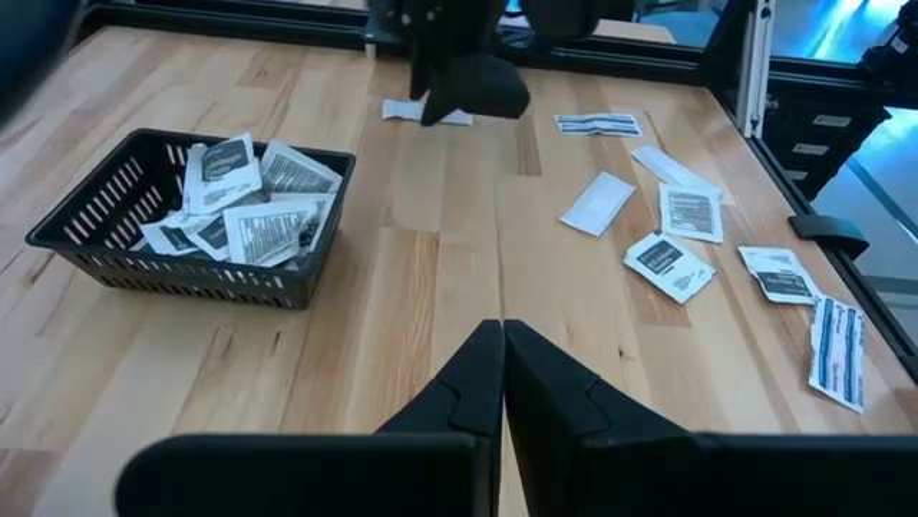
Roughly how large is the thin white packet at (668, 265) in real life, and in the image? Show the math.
Physical span ≈ 5.6 cm
Opposite edges: (638, 243), (701, 289)
Span in the image = √((701 − 638)² + (289 − 243)²) = 78 px
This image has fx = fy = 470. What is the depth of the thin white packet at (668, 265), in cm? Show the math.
Depth = focal length × physical span ÷ span in the image = 470 × 5.6 ÷ 78 = 33.7 cm
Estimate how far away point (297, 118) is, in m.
0.443
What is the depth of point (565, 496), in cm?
6.4
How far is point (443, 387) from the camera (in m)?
0.072
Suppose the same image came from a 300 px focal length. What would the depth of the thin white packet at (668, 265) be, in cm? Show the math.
Depth = focal length × physical span ÷ span in the image = 300 × 5.6 ÷ 78 = 21.5 cm
